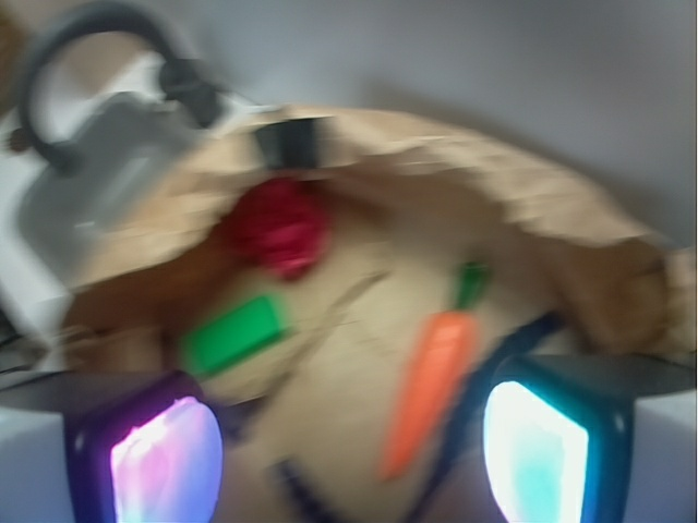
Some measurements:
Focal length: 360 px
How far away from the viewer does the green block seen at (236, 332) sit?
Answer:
21.9 cm.
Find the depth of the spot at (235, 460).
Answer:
20.2 cm.
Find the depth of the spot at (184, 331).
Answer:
22.7 cm.
